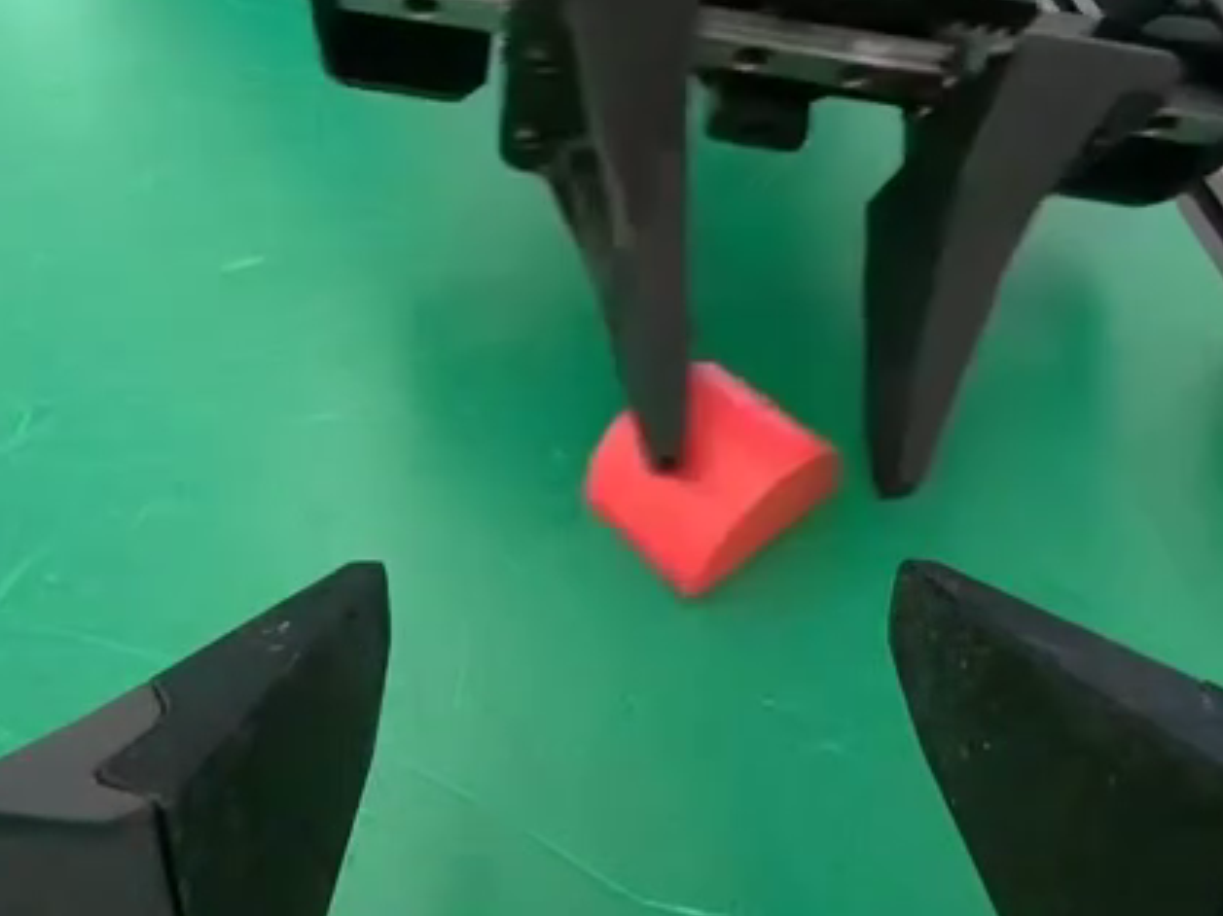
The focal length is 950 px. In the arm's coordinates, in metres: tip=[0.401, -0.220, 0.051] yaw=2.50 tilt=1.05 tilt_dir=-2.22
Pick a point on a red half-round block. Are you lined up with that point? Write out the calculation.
Red half-round block: at (699, 514)
Where the gripper would land if lowered straight down: (616, 777)
Offset right in the image ≈ 0.014 m
Offset up in the image ≈ 0.039 m
Image right, in the arm's axes = (cos(yaw), sin(yaw)) = (cos(2.50), sin(2.50)) = (-0.801, 0.598)
Image up, in the arm's axes = (-sin(yaw), cos(yaw)) = (-0.598, -0.801)
Move = offset right × image right + offset up × image up = 0.014 × (-0.801, 0.598) + 0.039 × (-0.598, -0.801) = (-0.035, -0.023) m
New position = tip + move = (0.401, -0.220) + (-0.035, -0.023) = (0.366, -0.243) m
Distance to move = √((-0.035)² + (-0.023)²) = 0.042 m
Lined up (within 0.02 m)? 0.042 ≥ 0.02, so no
